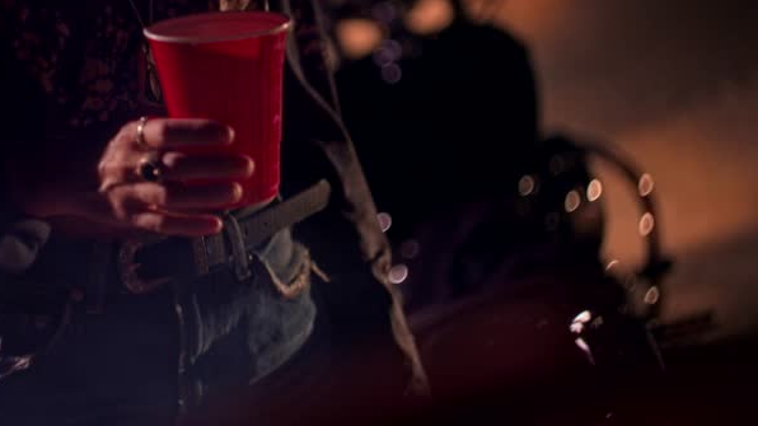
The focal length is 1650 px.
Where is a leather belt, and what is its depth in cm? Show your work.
Location: (216, 247)
Endpoints: (122, 280), (328, 201)
Size in pixels = sqrt((328 - 122)**2 + (280 - 201)**2) = 221 px
Physical size ~ 15.6 cm
Depth = focal length * physical size / size in pixels = 1650 * 15.6 / 221 = 116.5 cm
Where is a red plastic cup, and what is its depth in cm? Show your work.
Location: (228, 83)
Endpoints: (197, 14), (279, 190)
Size in pixels = sqrt((279 - 197)**2 + (190 - 14)**2) = 194 px
Physical size ~ 11.8 cm
Depth = focal length * physical size / size in pixels = 1650 * 11.8 / 194 = 100.4 cm
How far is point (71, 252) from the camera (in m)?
1.14
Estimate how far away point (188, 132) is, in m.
0.99
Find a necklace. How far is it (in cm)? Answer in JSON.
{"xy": [144, 46], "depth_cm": 116.7}
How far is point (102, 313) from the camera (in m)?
1.15
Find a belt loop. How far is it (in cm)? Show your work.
Location: (237, 248)
Endpoints: (229, 215), (244, 280)
Size in pixels = sqrt((244 - 229)**2 + (280 - 215)**2) = 67 px
Physical size ~ 4.8 cm
Depth = focal length * physical size / size in pixels = 1650 * 4.8 / 67 = 118.2 cm
